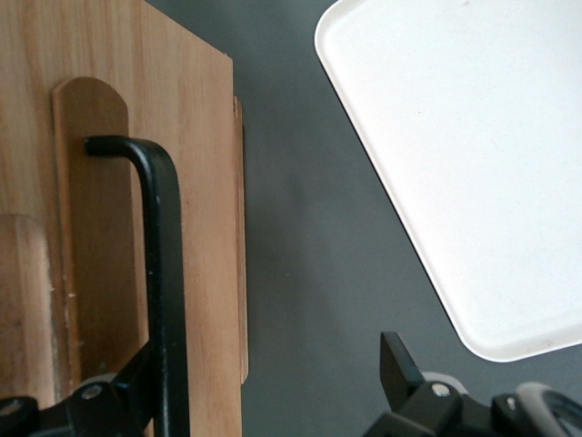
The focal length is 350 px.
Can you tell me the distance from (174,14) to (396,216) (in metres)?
0.36

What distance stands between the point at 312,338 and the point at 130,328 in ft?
0.96

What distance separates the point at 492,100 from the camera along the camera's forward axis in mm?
316

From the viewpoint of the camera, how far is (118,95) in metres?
0.14

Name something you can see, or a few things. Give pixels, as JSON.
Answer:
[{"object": "black wire handle", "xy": [160, 273]}]

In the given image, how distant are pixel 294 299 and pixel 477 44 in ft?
1.04

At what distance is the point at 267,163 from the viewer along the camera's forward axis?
40.4 centimetres

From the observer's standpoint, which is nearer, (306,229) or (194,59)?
(194,59)

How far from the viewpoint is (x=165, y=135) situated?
17.1cm

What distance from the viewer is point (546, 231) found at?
31.1 centimetres

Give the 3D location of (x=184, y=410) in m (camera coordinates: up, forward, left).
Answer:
(-0.067, 0.121, 0.039)

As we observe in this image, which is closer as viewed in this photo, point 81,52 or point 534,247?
point 81,52

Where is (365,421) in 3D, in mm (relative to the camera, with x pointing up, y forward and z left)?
(-229, 394, -79)

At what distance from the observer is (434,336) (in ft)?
1.17

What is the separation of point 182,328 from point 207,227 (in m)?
0.09

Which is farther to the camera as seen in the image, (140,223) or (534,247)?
(534,247)

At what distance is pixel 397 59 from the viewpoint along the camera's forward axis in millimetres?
341

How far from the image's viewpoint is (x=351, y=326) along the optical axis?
388mm
